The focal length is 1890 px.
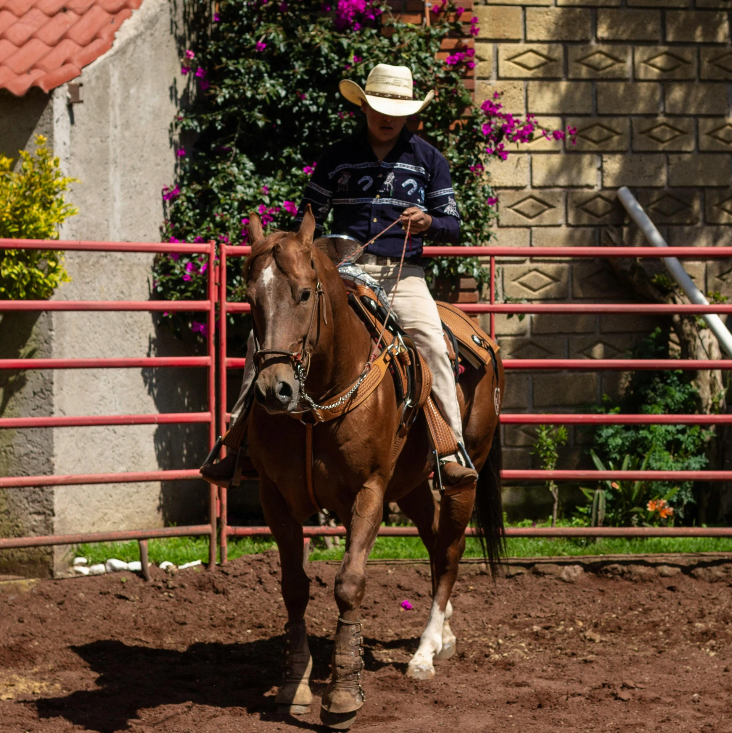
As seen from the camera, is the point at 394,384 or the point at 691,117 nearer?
the point at 394,384

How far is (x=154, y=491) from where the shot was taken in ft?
49.7

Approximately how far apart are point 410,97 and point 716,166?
841 centimetres

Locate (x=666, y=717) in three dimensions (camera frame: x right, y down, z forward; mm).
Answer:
(1332, 1553, 8367)

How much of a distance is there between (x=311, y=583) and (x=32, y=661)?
282 cm

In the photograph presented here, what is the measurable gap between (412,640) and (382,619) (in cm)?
58

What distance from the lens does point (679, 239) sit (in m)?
17.5

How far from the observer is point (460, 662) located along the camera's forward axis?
10398 mm

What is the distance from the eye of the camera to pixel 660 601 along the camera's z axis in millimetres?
12125

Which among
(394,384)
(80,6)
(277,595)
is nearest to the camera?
(394,384)

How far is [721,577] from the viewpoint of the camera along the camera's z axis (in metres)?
12.9

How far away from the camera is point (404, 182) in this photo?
9.67m

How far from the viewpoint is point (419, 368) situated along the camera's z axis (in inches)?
368

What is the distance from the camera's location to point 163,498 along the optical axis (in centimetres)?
1530

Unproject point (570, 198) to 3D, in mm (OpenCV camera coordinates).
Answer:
(1876, -1536, 17312)

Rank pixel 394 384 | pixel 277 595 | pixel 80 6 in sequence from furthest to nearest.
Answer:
pixel 80 6, pixel 277 595, pixel 394 384

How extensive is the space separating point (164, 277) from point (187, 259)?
0.23 metres

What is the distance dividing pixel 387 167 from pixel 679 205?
8.36 m

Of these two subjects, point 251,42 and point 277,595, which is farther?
point 251,42

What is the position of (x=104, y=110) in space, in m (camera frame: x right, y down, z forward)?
(-1.98, -1.94, 14.31)

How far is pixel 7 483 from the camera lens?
39.1 feet

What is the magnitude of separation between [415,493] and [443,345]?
1725 millimetres

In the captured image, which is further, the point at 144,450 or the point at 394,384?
the point at 144,450
